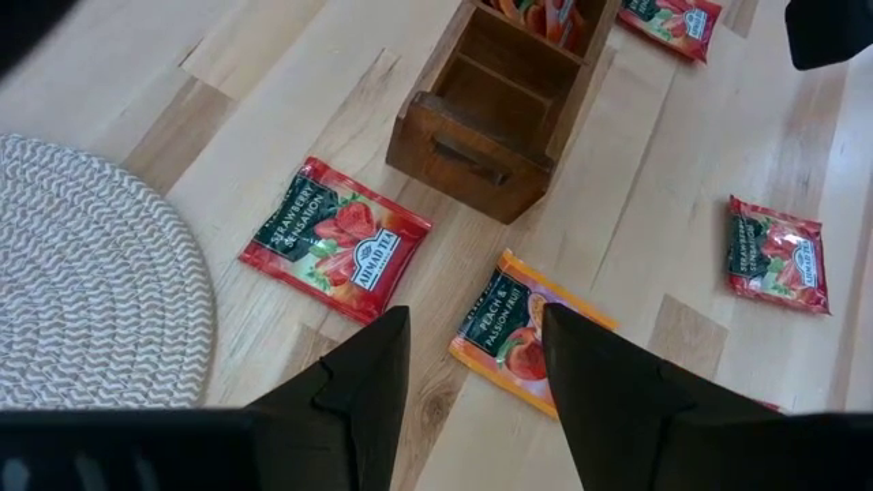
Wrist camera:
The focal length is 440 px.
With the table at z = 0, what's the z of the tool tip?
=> 0.119 meters
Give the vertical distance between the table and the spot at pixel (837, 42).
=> 0.120 meters
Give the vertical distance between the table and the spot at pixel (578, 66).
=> 0.047 meters
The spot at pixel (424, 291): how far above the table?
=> 0.000 meters
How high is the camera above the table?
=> 0.225 meters
